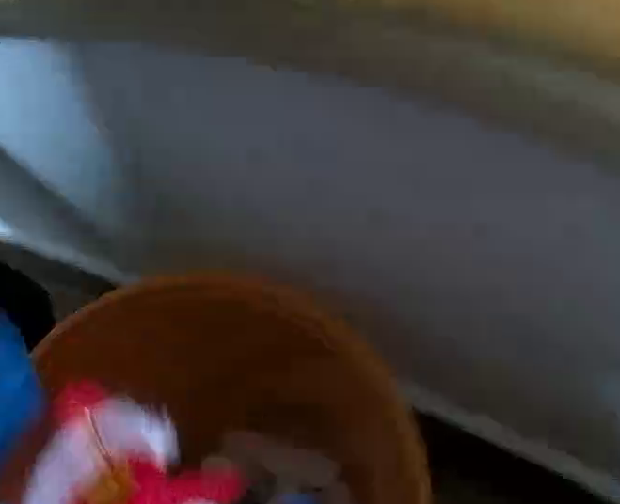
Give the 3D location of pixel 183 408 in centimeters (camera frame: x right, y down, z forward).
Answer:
(-9.1, 11.5, 40.7)

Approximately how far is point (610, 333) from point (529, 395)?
11.4cm

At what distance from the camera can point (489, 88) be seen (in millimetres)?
127

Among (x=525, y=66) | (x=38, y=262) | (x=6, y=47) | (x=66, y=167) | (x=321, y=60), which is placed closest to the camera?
(x=525, y=66)

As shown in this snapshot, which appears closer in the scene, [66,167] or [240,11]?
[240,11]

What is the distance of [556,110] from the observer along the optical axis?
0.123m

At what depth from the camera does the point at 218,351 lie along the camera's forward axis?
0.364m

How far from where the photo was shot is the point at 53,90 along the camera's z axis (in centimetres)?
24.6

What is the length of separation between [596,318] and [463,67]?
0.141 meters

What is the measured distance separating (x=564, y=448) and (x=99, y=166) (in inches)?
13.84

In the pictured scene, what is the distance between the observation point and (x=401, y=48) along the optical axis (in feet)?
0.408

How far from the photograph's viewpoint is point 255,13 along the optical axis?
0.129 metres

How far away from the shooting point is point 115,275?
1.636 feet

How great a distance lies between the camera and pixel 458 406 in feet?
1.341

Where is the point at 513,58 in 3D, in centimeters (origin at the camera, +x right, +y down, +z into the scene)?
(4.4, -4.1, 11.2)

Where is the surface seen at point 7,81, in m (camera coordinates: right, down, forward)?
(-0.142, -0.091, 0.250)

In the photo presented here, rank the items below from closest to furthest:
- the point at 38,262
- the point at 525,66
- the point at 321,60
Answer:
the point at 525,66, the point at 321,60, the point at 38,262

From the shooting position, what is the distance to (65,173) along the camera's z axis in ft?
1.114

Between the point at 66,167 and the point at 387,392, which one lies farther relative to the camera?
the point at 66,167

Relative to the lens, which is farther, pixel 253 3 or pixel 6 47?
pixel 6 47

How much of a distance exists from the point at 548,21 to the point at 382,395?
0.659 ft

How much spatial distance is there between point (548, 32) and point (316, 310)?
7.90 inches

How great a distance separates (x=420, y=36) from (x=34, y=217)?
42.7cm
